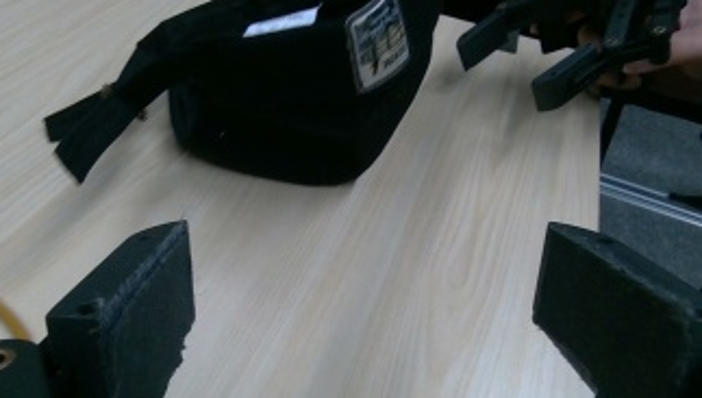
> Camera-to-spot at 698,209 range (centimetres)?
145.6 centimeters.
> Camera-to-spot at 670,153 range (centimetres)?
164.5 centimeters.
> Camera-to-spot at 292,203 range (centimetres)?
27.5 centimeters.
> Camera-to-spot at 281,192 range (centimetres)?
27.9 centimeters.
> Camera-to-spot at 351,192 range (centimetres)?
28.7 centimeters.
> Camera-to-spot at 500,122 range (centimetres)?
35.7 centimeters.
